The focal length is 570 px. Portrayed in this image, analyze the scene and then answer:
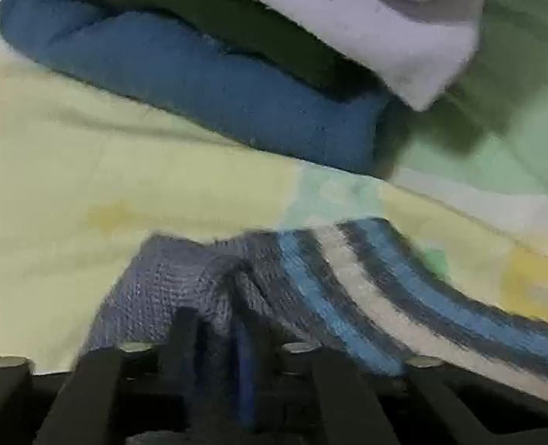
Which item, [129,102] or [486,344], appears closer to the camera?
[486,344]

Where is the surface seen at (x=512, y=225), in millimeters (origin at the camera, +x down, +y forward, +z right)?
(2, 207, 92)

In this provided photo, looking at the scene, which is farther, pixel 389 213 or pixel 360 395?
pixel 389 213

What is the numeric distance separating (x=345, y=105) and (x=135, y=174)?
90mm

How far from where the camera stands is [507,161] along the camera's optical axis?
0.771 ft

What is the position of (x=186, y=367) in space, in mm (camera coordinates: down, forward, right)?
(24, 94, -14)

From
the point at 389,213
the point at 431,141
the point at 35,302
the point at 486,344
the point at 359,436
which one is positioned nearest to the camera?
the point at 359,436

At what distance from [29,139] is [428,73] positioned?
179 millimetres

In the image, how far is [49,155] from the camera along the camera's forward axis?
0.795 ft

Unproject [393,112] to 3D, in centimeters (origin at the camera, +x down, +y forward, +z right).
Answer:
(-4.5, 23.3, 5.0)

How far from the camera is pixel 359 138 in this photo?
0.722 feet

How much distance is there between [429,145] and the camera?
242mm

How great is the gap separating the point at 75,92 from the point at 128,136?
51 mm

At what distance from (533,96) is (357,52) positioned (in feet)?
0.43

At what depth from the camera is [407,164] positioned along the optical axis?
9.23 inches

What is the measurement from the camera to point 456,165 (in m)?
0.23

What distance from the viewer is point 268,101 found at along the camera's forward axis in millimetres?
228

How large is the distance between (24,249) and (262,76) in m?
0.12

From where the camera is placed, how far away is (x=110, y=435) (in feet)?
0.22

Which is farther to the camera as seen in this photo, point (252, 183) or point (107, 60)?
point (107, 60)

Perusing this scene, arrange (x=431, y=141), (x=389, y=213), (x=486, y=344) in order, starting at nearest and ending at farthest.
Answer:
(x=486, y=344) → (x=389, y=213) → (x=431, y=141)

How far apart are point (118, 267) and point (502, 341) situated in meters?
0.13

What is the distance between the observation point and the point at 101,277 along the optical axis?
19.6 cm
